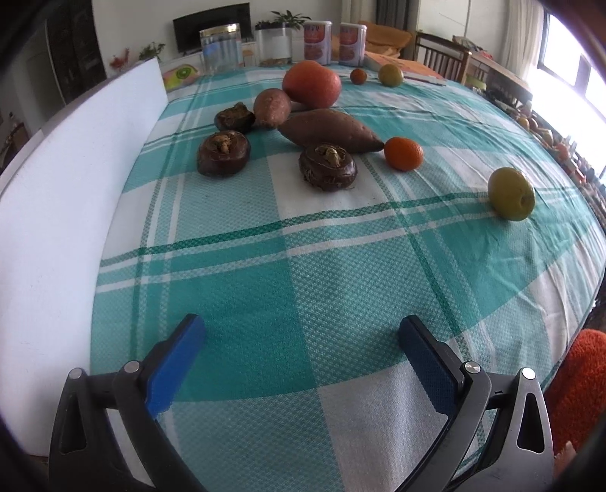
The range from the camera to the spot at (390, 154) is 170mm.
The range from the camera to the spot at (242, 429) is 81mm.
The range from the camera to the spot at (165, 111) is 284mm.
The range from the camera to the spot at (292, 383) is 94mm.
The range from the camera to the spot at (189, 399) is 87mm.
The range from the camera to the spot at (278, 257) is 131mm.
